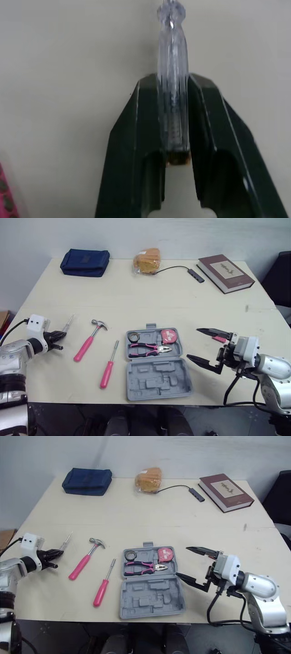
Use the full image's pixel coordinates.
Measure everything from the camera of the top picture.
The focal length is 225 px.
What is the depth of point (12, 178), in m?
0.12
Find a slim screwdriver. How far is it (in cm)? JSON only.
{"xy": [172, 51], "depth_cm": 9.5}
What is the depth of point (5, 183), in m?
0.12
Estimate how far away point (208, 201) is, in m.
0.07
